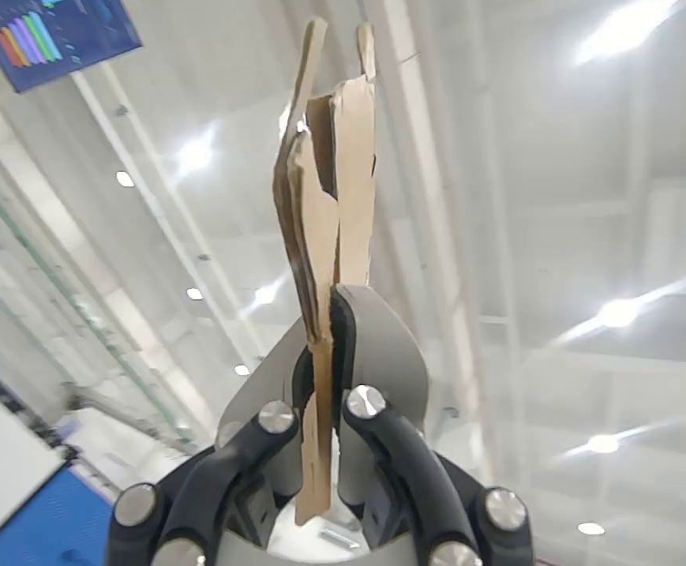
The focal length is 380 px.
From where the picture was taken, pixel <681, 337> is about 3.63 metres away.
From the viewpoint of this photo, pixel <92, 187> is 4.47 metres away.
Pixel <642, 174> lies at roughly 3.06 metres from the camera.
